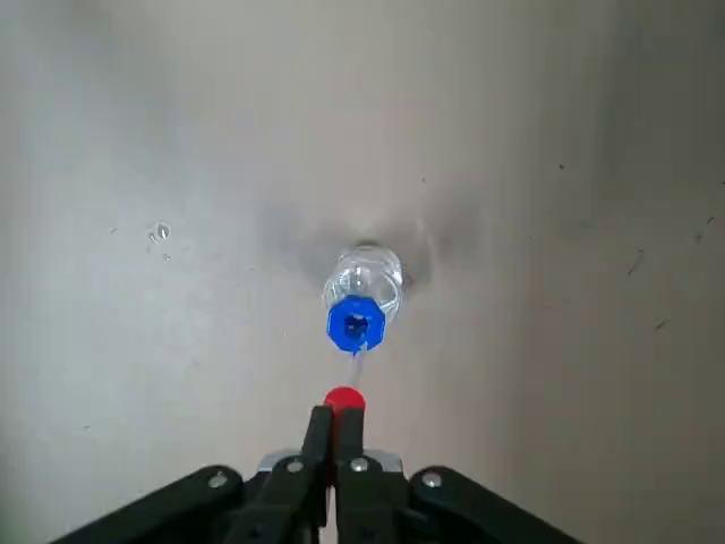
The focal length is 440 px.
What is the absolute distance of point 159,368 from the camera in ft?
1.338

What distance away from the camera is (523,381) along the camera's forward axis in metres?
0.376

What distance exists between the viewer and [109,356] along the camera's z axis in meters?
0.409

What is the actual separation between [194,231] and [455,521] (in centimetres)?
33.0

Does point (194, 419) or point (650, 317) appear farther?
point (194, 419)

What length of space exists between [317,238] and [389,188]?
0.070 metres

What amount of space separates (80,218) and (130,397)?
0.572 feet

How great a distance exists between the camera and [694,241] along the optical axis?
0.328 meters

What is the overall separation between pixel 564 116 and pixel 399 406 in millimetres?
271

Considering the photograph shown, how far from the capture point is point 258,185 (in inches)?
13.70

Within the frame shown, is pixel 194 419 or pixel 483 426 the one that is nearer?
pixel 483 426

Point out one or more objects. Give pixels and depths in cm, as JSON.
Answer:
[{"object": "dropper", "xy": [346, 398], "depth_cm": 15.4}]

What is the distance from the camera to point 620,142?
0.313 m

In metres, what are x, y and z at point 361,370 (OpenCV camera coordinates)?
(-0.002, 0.085, 0.388)

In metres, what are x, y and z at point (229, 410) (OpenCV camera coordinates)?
(-0.128, 0.130, 0.414)

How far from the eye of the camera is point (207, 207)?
35.8cm

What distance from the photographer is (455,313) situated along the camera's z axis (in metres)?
0.363

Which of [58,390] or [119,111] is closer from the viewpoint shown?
[119,111]
